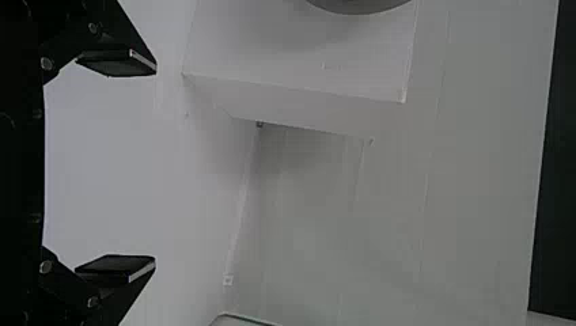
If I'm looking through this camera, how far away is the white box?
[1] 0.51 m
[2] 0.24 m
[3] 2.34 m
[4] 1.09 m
[1] 0.51 m

